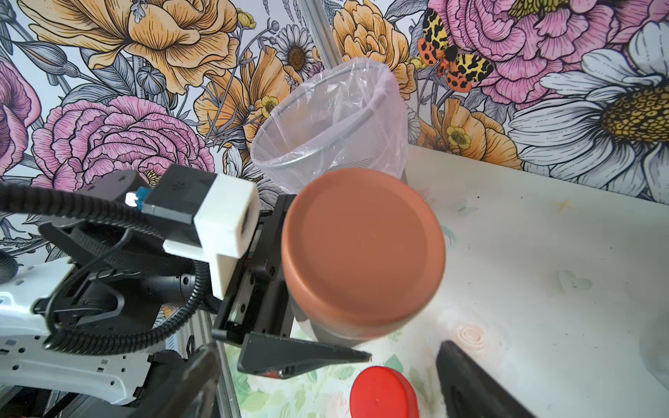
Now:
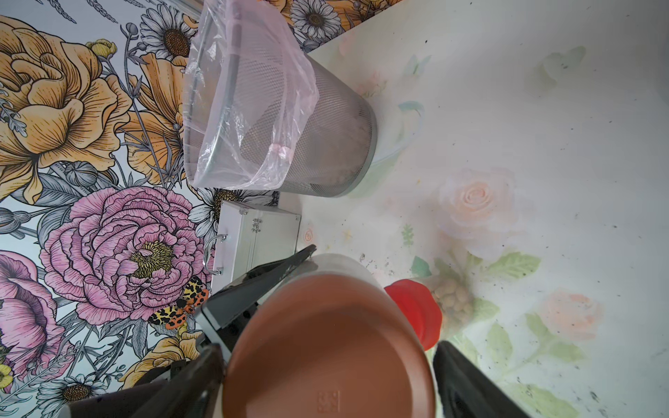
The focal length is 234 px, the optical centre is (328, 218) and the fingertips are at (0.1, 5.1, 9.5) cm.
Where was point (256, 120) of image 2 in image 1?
[352, 161]
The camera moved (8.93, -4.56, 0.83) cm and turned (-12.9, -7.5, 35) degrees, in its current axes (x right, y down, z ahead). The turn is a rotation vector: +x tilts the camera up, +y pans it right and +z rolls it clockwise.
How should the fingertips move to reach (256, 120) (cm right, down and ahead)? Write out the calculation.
Match in image 1: (352, 161)
Lens distortion: small
Corrected for the turn = (352, 161) rotated by (12.9, 7.5, -35) degrees = (327, 89)
Disparity in x = 327 - 256 = 71 px
Pixels from centre = 327 - 328 = -1 px
Depth = (focal length × move right - pixels from centre × move ahead) / disparity = (234 × 8.93 - (-1) × 0.83) / 71 = (2089.62 - (-0.83)) / 71 = 2090.45 / 71 = 29.4 cm
Right of the camera ≈ -9.0 cm
Down from the camera ≈ -11.4 cm
From the fingertips = (right, down, depth) - fingertips = (-9.0, -11.4, 29.4) - (0.1, 5.1, 9.5) = (-9.1, -16.5, 19.9) cm
If I closed now, would that point be between the fingertips? no
